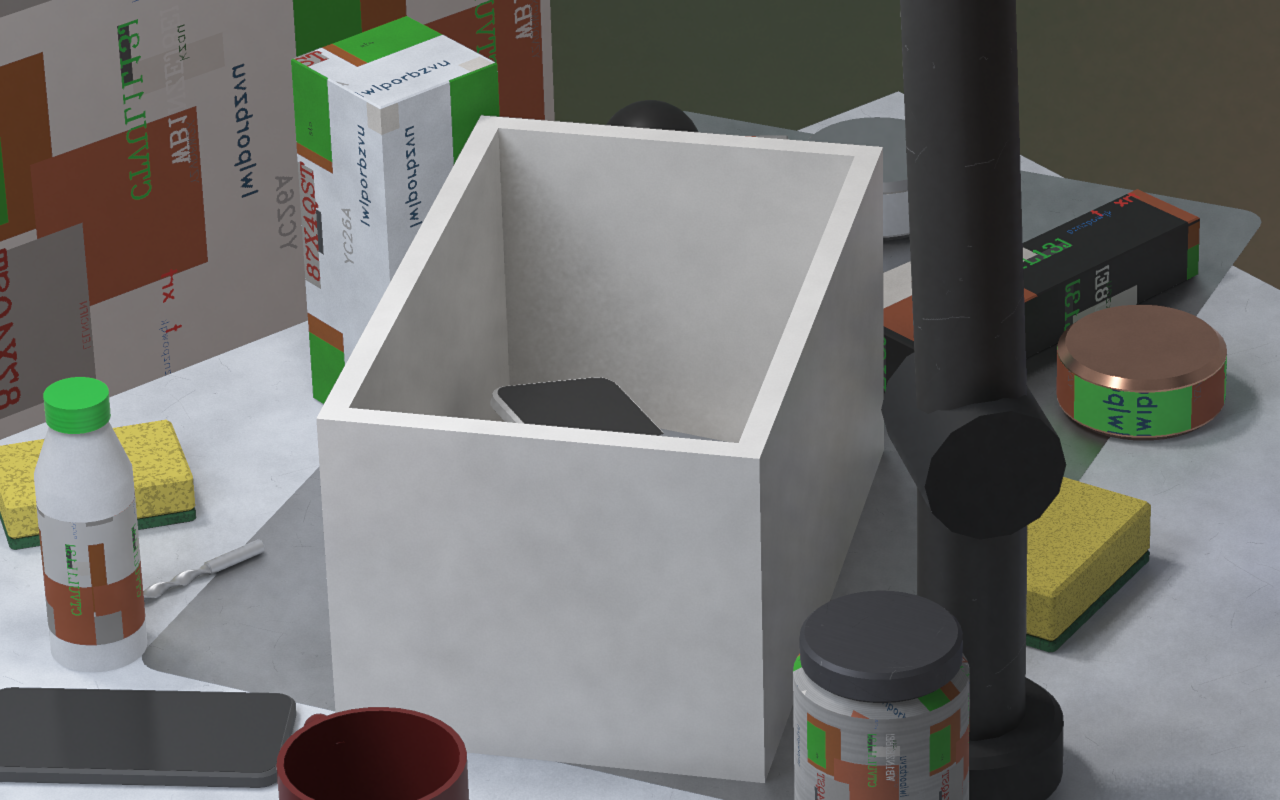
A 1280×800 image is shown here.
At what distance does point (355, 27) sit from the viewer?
3.18m

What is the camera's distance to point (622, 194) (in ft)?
8.49

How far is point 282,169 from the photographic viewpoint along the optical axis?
3183 mm

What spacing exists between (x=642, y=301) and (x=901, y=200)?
0.824 ft

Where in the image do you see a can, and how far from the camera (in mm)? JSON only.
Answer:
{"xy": [1141, 372], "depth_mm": 2632}

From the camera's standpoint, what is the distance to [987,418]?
225.8cm

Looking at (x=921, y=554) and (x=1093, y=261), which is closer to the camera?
(x=921, y=554)

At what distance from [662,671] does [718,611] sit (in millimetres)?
44

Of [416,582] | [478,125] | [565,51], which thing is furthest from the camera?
[565,51]

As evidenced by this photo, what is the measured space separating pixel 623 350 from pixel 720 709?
1.013ft

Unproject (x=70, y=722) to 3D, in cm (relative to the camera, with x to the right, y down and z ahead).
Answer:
(-26.1, 14.8, 243.2)

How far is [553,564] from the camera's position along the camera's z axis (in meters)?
2.35

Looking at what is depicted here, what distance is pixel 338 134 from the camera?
2594 millimetres

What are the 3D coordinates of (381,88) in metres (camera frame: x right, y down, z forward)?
(-0.126, -0.151, 2.573)

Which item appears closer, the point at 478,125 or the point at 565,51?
the point at 478,125

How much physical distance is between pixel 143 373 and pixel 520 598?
0.85 m

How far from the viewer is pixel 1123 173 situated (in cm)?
490.1

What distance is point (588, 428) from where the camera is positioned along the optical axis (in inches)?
99.15

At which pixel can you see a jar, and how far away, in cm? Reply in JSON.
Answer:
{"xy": [881, 701], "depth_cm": 222.8}
